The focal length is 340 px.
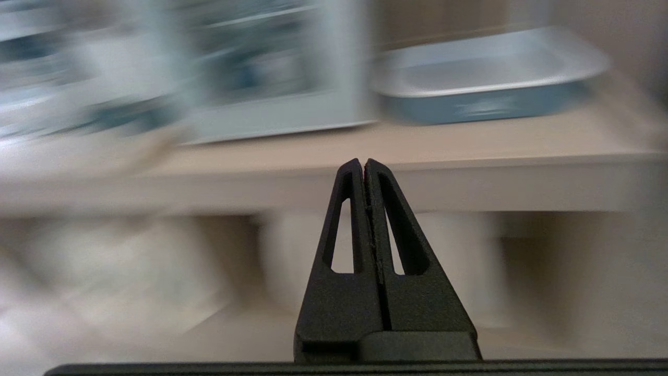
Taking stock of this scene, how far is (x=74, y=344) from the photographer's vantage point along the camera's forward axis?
119.4 cm

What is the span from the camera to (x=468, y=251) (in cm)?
73.4

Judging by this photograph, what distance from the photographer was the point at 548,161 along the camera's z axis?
459 millimetres

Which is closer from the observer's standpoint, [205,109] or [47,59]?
[205,109]

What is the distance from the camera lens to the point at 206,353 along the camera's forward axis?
104.1 cm

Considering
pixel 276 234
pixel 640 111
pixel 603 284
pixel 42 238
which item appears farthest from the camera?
pixel 42 238

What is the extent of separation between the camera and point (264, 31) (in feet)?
1.806

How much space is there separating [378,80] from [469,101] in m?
0.183

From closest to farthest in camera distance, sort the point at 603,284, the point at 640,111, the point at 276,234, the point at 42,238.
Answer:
1. the point at 640,111
2. the point at 603,284
3. the point at 276,234
4. the point at 42,238

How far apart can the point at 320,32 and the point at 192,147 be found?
35.3cm

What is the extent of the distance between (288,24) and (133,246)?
2.540ft

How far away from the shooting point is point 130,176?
630mm

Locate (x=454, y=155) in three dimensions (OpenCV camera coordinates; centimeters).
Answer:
(17.5, -4.7, 49.8)

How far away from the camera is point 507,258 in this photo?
0.907 meters

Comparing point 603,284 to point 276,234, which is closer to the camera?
point 603,284

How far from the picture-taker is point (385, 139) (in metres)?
0.575

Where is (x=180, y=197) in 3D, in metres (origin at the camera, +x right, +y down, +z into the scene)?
(-0.293, 0.019, 0.640)

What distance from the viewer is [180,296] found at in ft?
3.196

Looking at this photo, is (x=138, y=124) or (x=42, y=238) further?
(x=42, y=238)

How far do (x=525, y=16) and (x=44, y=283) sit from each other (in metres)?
1.596

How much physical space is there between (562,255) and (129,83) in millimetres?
1078

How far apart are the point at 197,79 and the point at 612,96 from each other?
677mm

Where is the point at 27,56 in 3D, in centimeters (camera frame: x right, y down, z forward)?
(-87.2, -37.1, 95.2)
